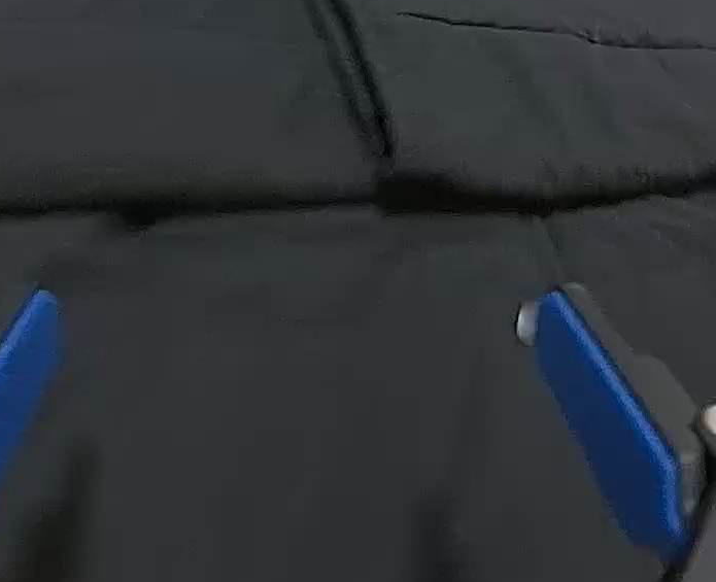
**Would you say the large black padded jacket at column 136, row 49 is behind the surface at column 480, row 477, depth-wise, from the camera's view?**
yes

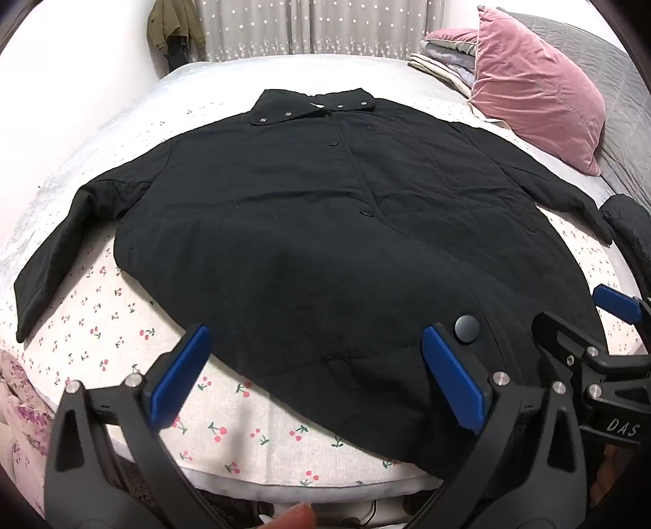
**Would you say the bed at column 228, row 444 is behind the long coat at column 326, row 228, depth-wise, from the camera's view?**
no

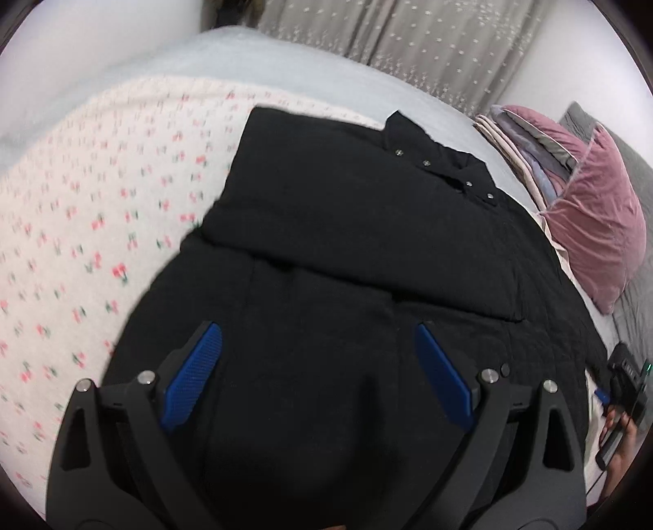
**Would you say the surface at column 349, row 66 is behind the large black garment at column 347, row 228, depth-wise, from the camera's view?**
yes

